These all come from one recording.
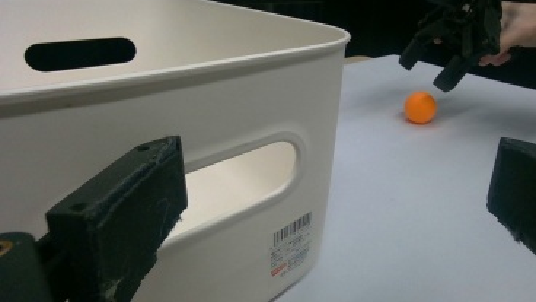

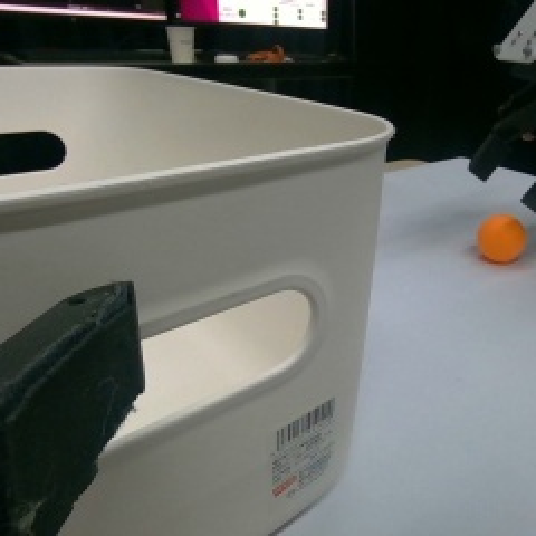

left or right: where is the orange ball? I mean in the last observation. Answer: right
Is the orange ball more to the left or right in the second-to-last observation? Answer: right
